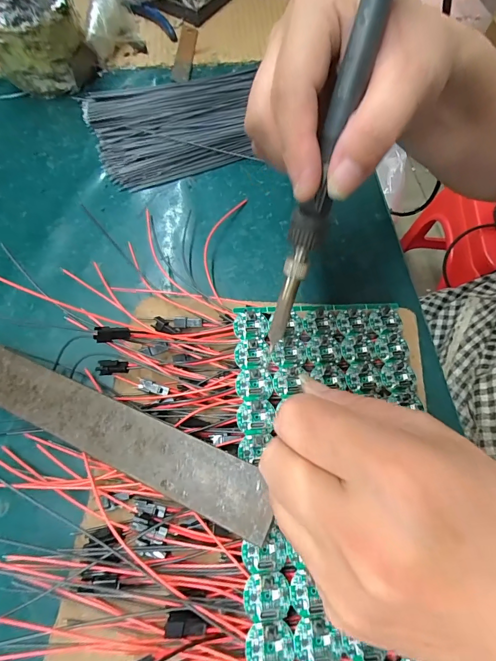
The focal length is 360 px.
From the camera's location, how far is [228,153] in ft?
1.026

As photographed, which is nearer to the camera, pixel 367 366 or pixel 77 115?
pixel 367 366

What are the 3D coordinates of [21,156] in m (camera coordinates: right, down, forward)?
(-0.203, -0.157, 0.328)

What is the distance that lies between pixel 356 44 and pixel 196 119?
8.86 inches

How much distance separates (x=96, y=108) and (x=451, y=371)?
1.327 ft

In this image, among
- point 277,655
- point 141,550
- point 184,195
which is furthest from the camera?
point 184,195

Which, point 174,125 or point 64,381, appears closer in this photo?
point 64,381

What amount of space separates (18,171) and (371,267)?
1.029ft

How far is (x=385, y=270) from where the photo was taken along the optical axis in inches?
10.18

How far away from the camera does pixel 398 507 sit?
0.325ft

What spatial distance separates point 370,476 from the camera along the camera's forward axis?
106mm

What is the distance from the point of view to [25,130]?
34.6 centimetres

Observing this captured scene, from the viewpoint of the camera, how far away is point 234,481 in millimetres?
173

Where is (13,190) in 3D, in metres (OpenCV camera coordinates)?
(-0.201, -0.122, 0.316)

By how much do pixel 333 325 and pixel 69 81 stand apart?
358mm

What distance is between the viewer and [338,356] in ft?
0.718

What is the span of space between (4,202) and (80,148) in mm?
80

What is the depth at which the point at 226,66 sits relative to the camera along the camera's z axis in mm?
365

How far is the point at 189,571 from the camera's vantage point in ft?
0.605

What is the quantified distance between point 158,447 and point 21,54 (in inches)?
14.82

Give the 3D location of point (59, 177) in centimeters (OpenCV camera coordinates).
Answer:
(-16.2, -13.3, 31.3)

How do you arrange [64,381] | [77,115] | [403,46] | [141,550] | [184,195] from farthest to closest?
1. [77,115]
2. [184,195]
3. [64,381]
4. [141,550]
5. [403,46]

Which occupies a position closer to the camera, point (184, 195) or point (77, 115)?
point (184, 195)
